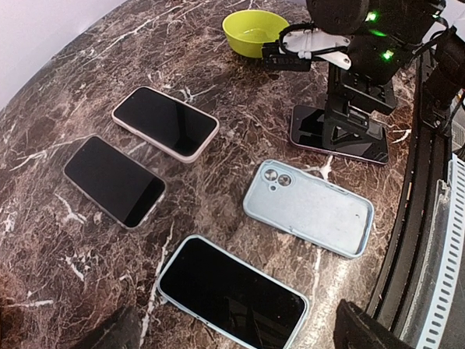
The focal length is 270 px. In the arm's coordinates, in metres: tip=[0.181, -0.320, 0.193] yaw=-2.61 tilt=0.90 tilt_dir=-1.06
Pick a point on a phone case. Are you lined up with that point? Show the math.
Phone case: at (312, 209)
Going straight down, the gripper lands at: (232, 314)
Offset right in the picture ≈ 0.095 m
Offset up in the picture ≈ 0.112 m
Picture right, in the arm's axes = (cos(yaw), sin(yaw)) = (cos(-2.61), sin(-2.61)) = (-0.862, -0.507)
Picture up, in the arm's axes = (-sin(yaw), cos(yaw)) = (0.507, -0.862)
Move = offset right × picture right + offset up × picture up = 0.095 × (-0.862, -0.507) + 0.112 × (0.507, -0.862) = (-0.025, -0.145) m
Goal = tip + move = (0.181, -0.320) + (-0.025, -0.145) = (0.156, -0.465) m
Length of the move = √((-0.025)² + (-0.145)²) = 0.147 m
Lined up (within 0.02 m)? 0.147 ≥ 0.02, so no
